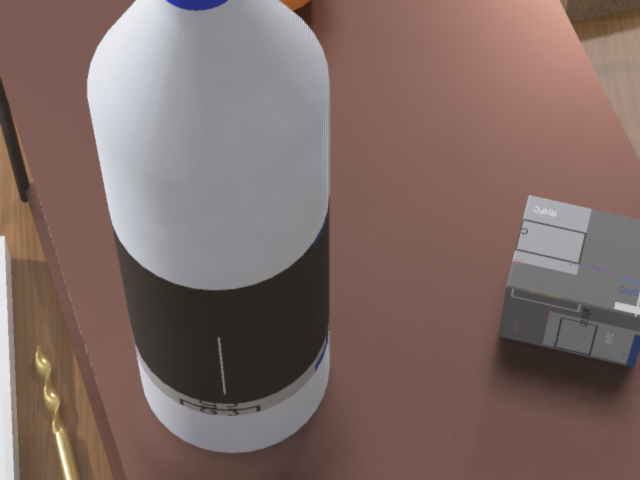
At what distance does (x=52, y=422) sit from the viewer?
1.15 meters

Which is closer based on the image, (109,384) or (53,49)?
(109,384)

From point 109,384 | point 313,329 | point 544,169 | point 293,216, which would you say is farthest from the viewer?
point 544,169

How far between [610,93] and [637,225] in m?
0.41

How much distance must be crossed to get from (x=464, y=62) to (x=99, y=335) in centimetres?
23.7

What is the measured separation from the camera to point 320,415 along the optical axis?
895mm

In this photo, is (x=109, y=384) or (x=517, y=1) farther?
(x=517, y=1)

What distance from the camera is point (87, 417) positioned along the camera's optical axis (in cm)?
116.5

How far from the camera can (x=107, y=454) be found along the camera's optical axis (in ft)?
3.73

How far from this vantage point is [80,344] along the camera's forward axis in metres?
1.17

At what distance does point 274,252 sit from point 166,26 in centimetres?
11.9

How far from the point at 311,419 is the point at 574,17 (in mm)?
504

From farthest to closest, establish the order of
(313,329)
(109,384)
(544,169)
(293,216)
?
(544,169)
(109,384)
(313,329)
(293,216)

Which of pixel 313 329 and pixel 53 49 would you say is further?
pixel 53 49

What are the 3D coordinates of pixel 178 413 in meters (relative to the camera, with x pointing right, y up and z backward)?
(-0.063, -0.077, -0.865)

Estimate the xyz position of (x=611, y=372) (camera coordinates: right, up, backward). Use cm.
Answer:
(13.6, -6.2, -90.5)

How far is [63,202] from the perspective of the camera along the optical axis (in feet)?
3.13

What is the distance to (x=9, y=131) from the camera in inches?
46.04

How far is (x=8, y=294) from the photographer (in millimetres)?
1187

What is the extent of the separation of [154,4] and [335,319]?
29.3 cm

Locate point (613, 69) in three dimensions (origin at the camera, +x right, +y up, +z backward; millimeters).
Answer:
(195, 113, -1290)

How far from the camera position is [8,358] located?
115.4cm

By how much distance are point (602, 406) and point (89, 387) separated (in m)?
0.38
